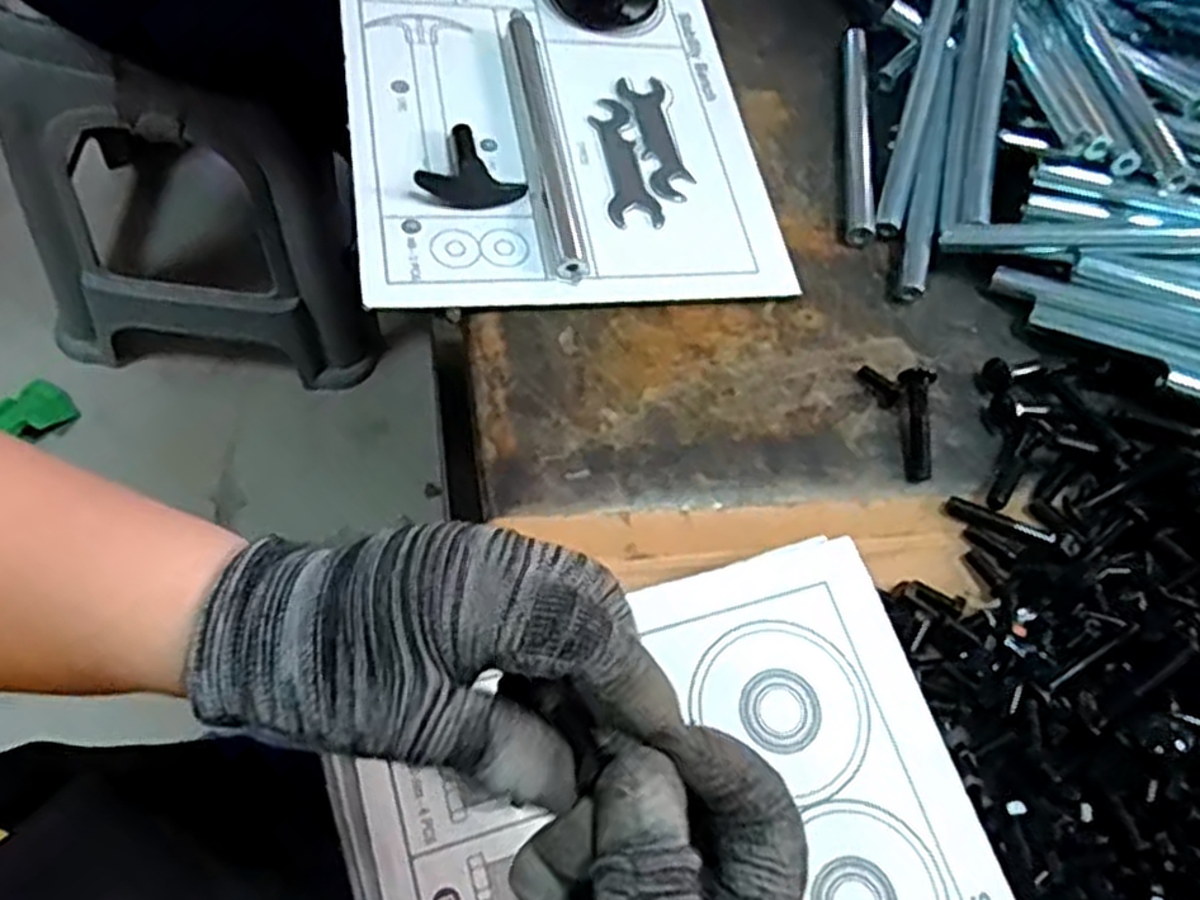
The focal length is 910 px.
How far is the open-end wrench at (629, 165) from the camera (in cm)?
50.6
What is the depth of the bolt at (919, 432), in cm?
45.6
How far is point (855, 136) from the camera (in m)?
0.539
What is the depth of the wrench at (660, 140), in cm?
52.0
